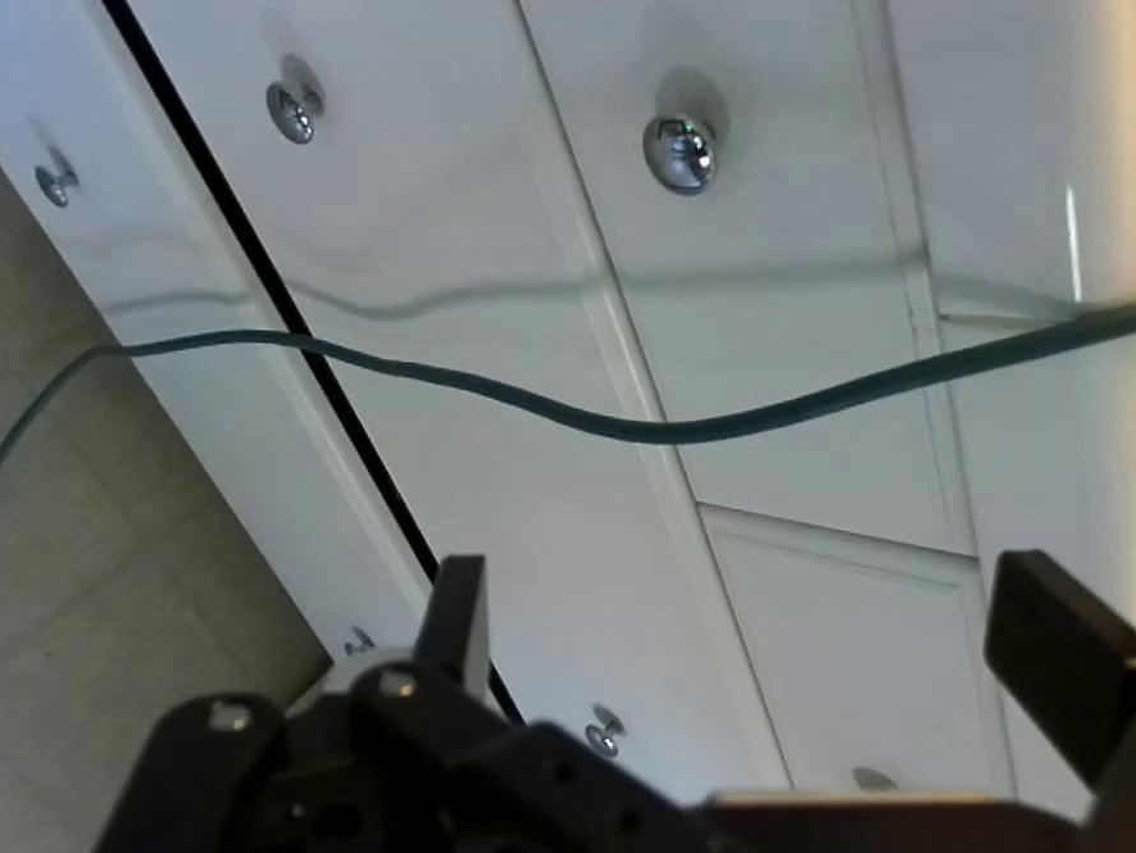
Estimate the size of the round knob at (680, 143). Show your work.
Physical span ≈ 3.0 cm
Edge pixels: (680, 114), (680, 194)
Apparent span = 194 - 114 = 80 px
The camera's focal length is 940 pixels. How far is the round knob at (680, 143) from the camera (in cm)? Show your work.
Distance from the camera = focal length × physical span / apparent span = 940 × 3.0 / 80 = 35.2 cm
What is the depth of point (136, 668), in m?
1.02
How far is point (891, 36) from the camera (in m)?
0.28
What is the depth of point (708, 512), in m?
0.48
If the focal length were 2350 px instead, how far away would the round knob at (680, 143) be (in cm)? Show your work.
Distance from the camera = focal length × physical span / apparent span = 2350 × 3.0 / 80 = 88.1 cm
